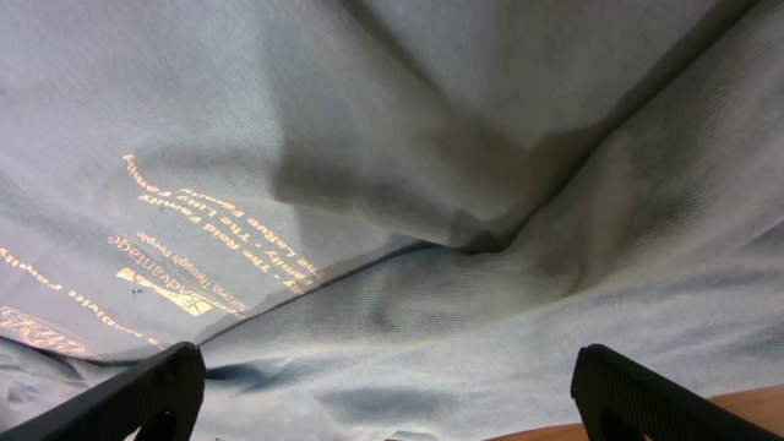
**Question:** pointing at the grey garment at column 396, row 124: required horizontal and vertical move
[cm] Digits only. Positive means right and up.
**Answer:** (+0.2, +5.0)

**Question:** Still short of the grey garment at column 396, row 124 after the jaws advance 5 cm straight ahead? (Y/N)
**Answer:** N

